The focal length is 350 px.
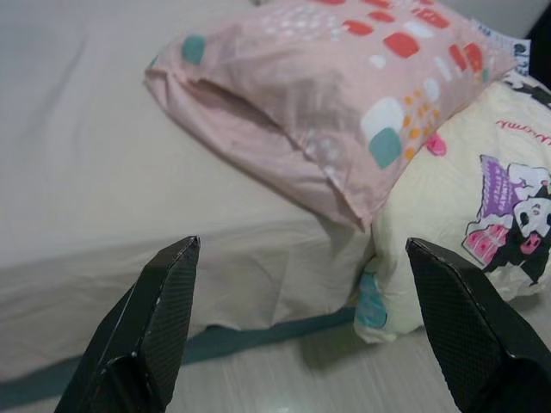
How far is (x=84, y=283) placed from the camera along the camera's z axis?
0.39 metres

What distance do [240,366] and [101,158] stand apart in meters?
0.52

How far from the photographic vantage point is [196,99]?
1.680 feet

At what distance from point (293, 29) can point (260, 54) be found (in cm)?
6.0

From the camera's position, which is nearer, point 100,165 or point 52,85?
point 100,165

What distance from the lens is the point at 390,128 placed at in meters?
0.42

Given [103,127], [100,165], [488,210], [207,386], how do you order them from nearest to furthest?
[100,165], [103,127], [488,210], [207,386]

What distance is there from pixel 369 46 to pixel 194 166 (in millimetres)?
291

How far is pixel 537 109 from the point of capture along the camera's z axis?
73.5 centimetres

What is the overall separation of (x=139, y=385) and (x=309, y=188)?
369 millimetres

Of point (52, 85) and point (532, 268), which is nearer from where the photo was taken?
point (52, 85)

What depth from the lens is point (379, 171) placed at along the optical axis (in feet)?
1.37

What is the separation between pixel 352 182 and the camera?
0.41m

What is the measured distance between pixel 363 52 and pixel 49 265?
18.31 inches

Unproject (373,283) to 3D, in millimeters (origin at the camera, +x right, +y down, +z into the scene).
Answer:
(130, 125, 518)

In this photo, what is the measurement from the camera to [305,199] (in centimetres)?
43.8

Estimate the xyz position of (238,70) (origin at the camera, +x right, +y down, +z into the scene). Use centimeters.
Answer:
(-6.9, -18.4, 47.7)

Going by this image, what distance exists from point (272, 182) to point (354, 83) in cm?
16.3

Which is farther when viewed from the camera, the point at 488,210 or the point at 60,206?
the point at 488,210

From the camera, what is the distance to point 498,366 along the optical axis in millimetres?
67

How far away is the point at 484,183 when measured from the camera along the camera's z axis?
0.54 m

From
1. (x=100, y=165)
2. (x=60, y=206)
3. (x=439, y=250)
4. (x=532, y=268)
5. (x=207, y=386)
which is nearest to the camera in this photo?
(x=439, y=250)

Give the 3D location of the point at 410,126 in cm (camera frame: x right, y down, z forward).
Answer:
(15.8, -9.6, 43.9)
